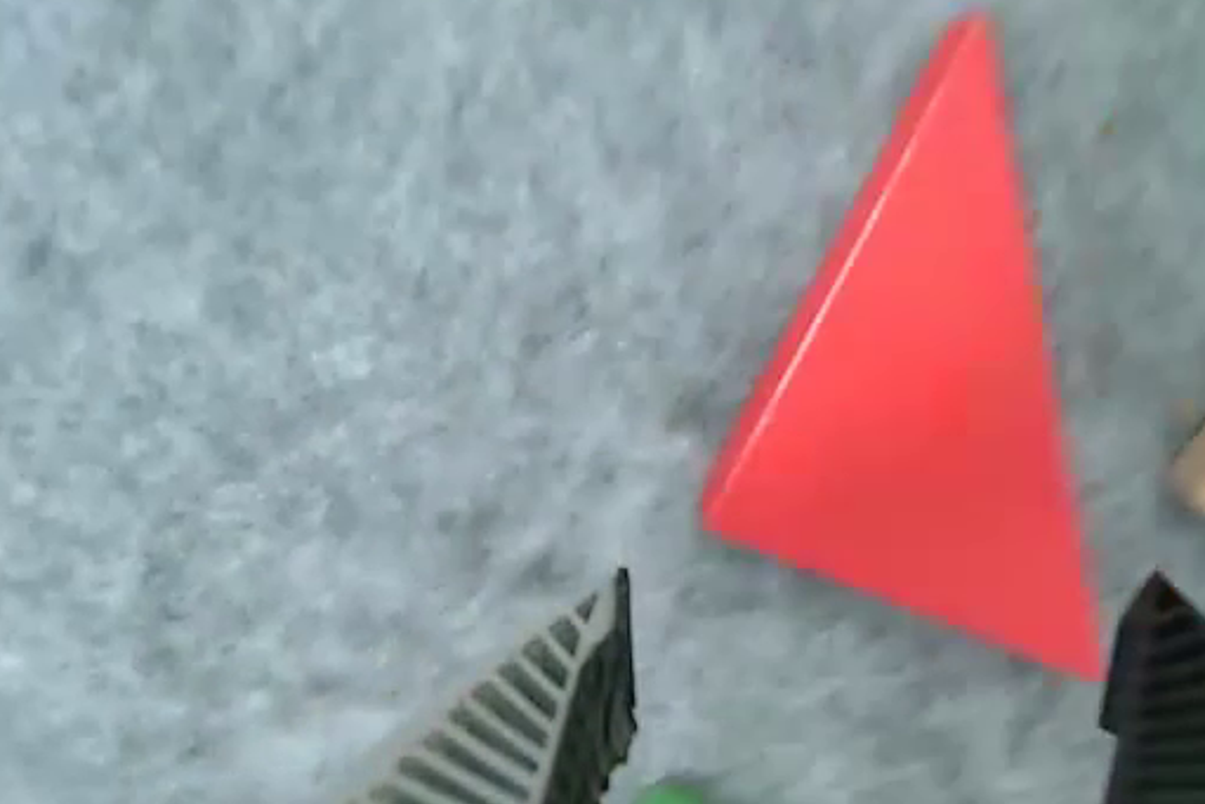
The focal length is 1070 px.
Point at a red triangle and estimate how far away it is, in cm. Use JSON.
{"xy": [918, 380], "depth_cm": 15.2}
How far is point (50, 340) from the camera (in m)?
0.137
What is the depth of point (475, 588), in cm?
15.5
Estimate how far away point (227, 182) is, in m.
0.133
